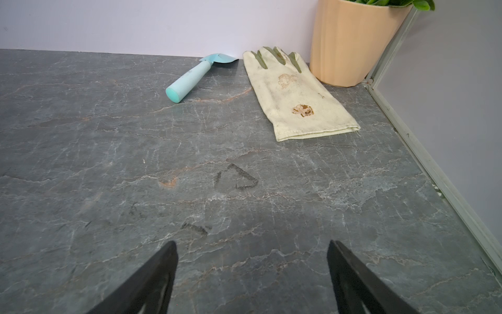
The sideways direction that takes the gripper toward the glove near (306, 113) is right.
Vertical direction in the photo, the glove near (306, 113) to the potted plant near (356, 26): up.
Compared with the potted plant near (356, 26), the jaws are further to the left in the image.
